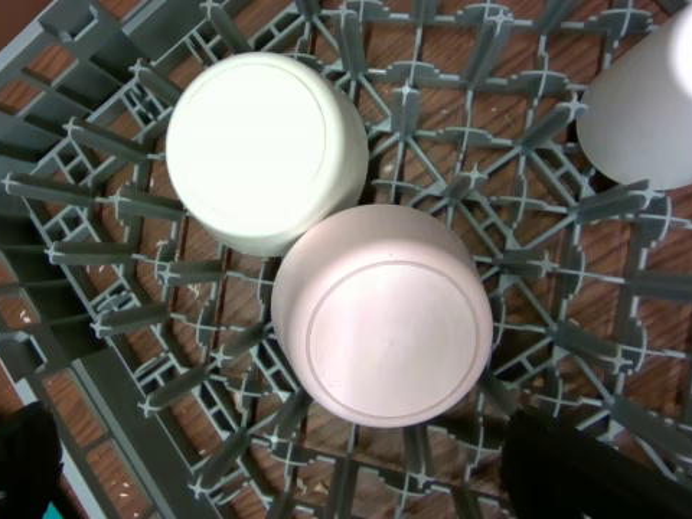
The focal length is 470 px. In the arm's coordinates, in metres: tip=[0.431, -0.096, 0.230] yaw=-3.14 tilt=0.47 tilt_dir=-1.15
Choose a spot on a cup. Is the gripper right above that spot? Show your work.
Cup: at (381, 316)
Going straight down, the gripper lands at: (335, 332)
Error right in the image ≈ 0.021 m
Error up in the image ≈ 0.009 m
Image right, in the arm's axes = (cos(yaw), sin(yaw)) = (cos(-3.14), sin(-3.14)) = (-1.000, -0.002)
Image up, in the arm's axes = (-sin(yaw), cos(yaw)) = (0.002, -1.000)
Move = error right × image right + error up × image up = 0.021 × (-1.000, -0.002) + 0.009 × (0.002, -1.000) = (-0.021, -0.009) m
Goal = tip + move = (0.431, -0.096) + (-0.021, -0.009) = (0.410, -0.105) m
Length of the move = √((-0.021)² + (-0.009)²) = 0.023 m
Lined up (within 0.02 m)? 0.023 ≥ 0.02, so no
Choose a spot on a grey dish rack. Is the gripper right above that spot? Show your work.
Grey dish rack: at (35, 182)
Going straight down, the gripper lands at: (335, 332)
Error right in the image ≈ -0.193 m
Error up in the image ≈ 0.081 m
Image right, in the arm's axes = (cos(yaw), sin(yaw)) = (cos(-3.14), sin(-3.14)) = (-1.000, -0.002)
Image up, in the arm's axes = (-sin(yaw), cos(yaw)) = (0.002, -1.000)
Move = error right × image right + error up × image up = -0.193 × (-1.000, -0.002) + 0.081 × (0.002, -1.000) = (0.193, -0.081) m
Goal = tip + move = (0.431, -0.096) + (0.193, -0.081) = (0.624, -0.177) m
Length of the move = √(0.193² + (-0.081)²) = 0.209 m
Lined up (within 0.02 m)? 0.209 ≥ 0.02, so no
